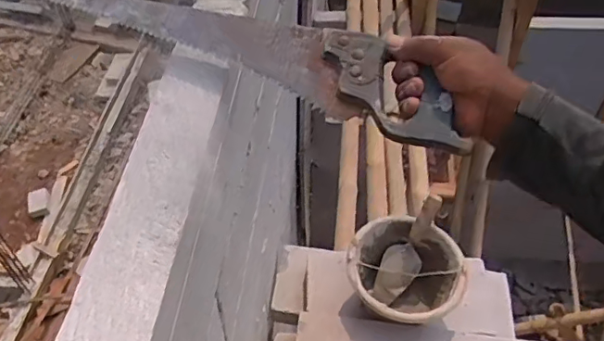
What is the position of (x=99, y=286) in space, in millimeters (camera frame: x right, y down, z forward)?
(-163, 94, 426)

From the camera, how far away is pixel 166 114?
1.805 ft

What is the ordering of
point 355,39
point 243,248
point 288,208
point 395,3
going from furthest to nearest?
point 395,3 → point 288,208 → point 243,248 → point 355,39

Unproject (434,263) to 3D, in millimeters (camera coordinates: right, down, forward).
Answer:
(317, 223, 1318)

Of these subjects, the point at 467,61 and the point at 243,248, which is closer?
the point at 467,61

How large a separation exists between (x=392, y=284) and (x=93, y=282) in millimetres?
995

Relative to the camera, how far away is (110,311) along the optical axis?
16.12 inches

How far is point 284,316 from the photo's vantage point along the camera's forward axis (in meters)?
1.44

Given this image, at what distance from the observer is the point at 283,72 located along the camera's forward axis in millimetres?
542

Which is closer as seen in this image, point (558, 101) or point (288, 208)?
point (558, 101)

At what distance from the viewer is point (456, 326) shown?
4.312ft

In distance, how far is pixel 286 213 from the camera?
2129mm

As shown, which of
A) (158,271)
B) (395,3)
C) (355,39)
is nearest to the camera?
(158,271)

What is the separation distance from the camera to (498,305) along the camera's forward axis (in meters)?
1.40

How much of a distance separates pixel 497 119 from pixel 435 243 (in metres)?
0.88

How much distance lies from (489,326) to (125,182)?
1.12 meters

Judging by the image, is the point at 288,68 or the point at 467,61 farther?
the point at 288,68

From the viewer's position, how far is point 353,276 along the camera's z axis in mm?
1211

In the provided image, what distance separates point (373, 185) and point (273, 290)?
2.070 feet

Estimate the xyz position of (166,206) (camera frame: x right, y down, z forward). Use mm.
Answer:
(-122, 32, 476)

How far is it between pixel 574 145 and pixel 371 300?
0.77m

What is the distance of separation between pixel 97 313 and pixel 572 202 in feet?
1.27

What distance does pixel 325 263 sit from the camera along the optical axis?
1.46 metres
